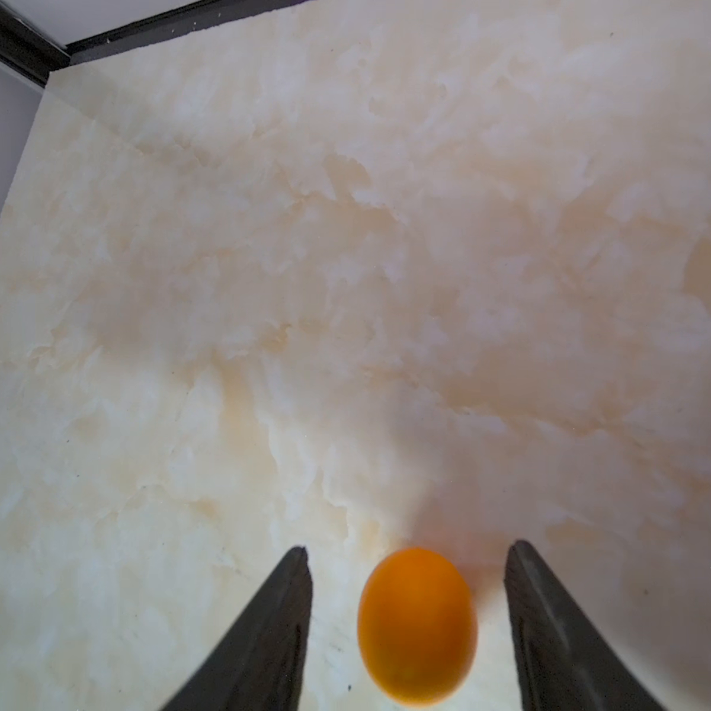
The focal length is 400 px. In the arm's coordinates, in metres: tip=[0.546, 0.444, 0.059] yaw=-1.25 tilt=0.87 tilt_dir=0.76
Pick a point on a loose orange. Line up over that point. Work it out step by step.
Loose orange: pixel (416, 625)
Spot straight below the gripper: (430, 554)
Gap right in the image ≈ -0.002 m
Gap up in the image ≈ -0.014 m
Image right, in the arm's axes = (cos(yaw), sin(yaw)) = (cos(-1.25), sin(-1.25)) = (0.315, -0.949)
Image up, in the arm's axes = (-sin(yaw), cos(yaw)) = (0.949, 0.315)
Move = gap right × image right + gap up × image up = -0.002 × (0.315, -0.949) + (-0.014) × (0.949, 0.315) = (-0.014, -0.003) m
Goal = tip + move = (0.546, 0.444) + (-0.014, -0.003) = (0.532, 0.441) m
Length of the move = √((-0.014)² + (-0.003)²) = 0.014 m
Already lined up (within 0.02 m)? 0.014 < 0.02, so yes
